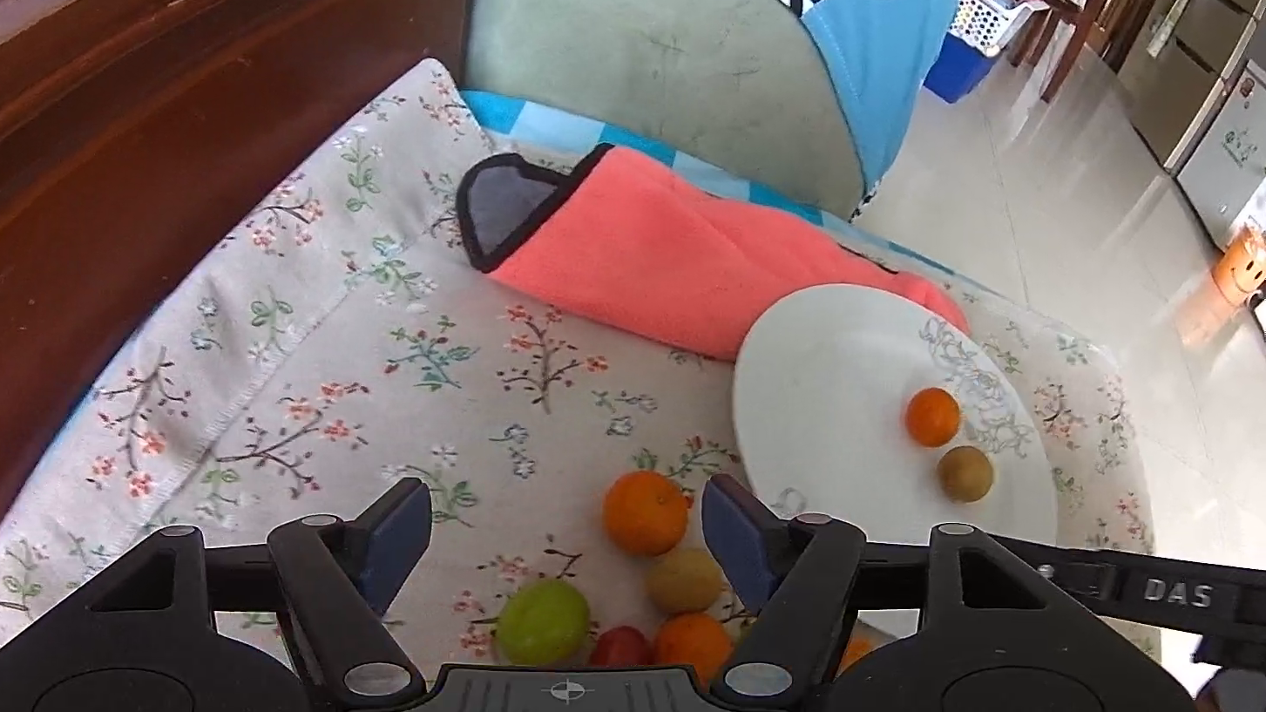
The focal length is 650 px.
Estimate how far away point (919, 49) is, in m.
0.346
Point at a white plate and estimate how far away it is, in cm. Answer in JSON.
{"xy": [828, 374], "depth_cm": 31.7}
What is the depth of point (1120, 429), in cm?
34.8
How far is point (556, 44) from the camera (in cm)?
43.7
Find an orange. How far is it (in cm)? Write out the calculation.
Location: (644, 507)
Edges: (645, 471), (645, 555)
Size in the image = 555 − 471 = 84 px
Real size ≈ 3.2 cm
Depth = focal length × real size / size in the image = 650 × 3.2 / 84 = 24.8 cm
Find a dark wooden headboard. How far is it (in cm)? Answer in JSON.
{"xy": [72, 133], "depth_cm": 16.6}
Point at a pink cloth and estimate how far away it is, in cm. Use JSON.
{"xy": [648, 255], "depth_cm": 32.0}
